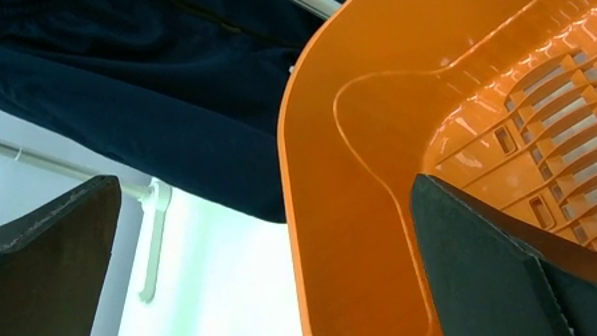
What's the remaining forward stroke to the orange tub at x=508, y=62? 21.1 cm more.
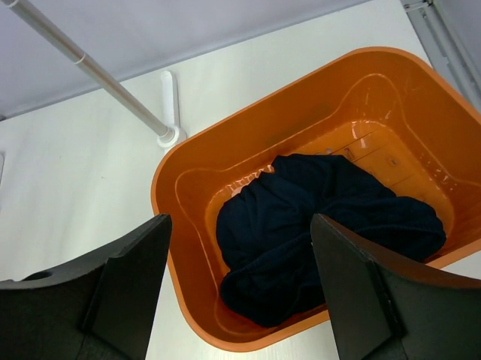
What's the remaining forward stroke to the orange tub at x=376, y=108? 30.5 cm more.
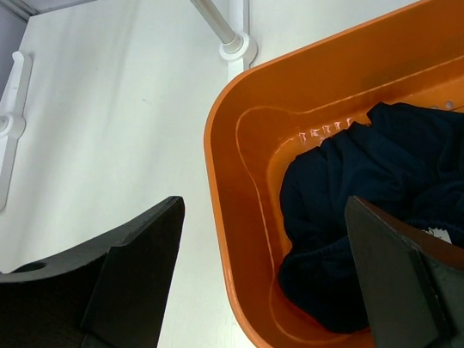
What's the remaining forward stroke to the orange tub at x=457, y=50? 24.7 cm more.
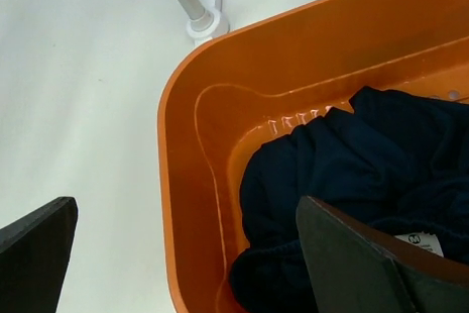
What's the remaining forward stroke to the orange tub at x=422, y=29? 23.6 cm more.
